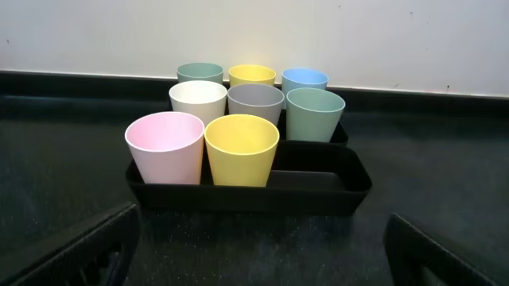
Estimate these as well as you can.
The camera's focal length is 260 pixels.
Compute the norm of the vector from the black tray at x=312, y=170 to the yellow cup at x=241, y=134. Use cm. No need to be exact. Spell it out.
eleven centimetres
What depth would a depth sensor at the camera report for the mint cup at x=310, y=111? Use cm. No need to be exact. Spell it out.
thirty-one centimetres
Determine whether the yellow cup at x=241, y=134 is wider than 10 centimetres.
no
